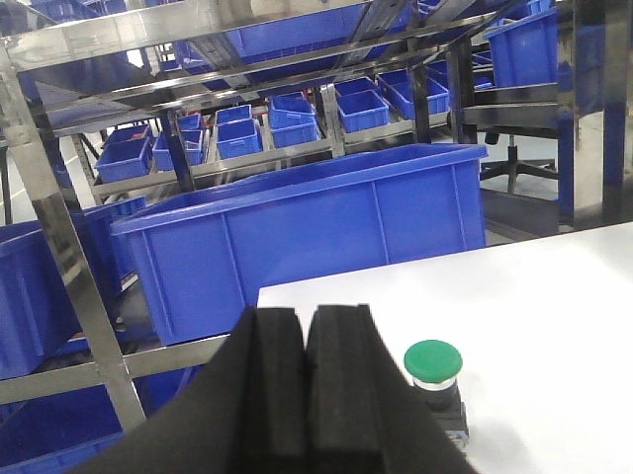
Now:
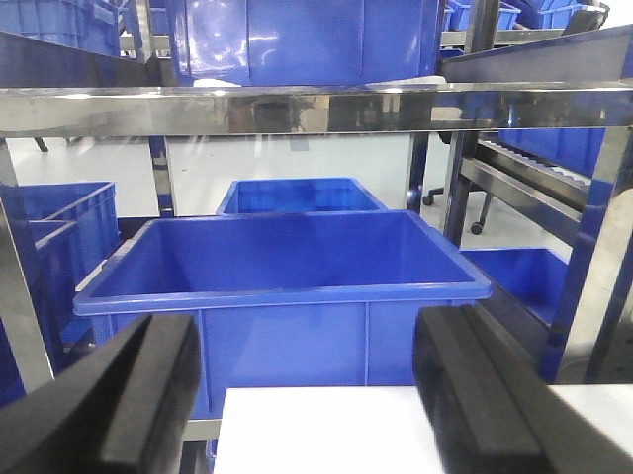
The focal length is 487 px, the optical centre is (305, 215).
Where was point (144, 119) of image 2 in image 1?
[145, 31]
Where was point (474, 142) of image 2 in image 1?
[471, 94]
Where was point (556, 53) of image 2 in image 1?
out of view
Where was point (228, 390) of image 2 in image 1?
[261, 289]
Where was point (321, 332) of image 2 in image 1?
[337, 219]
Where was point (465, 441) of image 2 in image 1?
on the gripper
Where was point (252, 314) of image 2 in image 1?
[270, 211]
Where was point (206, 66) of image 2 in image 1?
hidden
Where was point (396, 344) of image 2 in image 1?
[409, 221]
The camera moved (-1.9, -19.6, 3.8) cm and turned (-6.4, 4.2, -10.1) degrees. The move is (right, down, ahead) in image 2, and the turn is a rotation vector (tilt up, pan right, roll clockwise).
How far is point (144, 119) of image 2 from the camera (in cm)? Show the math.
Same point in image 1: (145, 31)
Lens distortion: small
With the camera's turn undone = (145, 31) rotated by (6.4, -4.2, 10.1) degrees = (138, -71)
Shift in y = -71 - 119 = -190 px
Pixels from centre = -71 - 215 = -286 px
Depth = (focal length · move down - pixels from centre · move ahead) / shift = (487 · (-19.6) - (-286) · 3.8) / (-190) = (-9545.2 - (-1086.8)) / (-190) = -8458.4 / (-190) = 44.5 cm
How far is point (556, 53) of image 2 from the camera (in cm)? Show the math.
Same point in image 1: out of view, so can't triangulate
Depth ≈ 62.8 cm
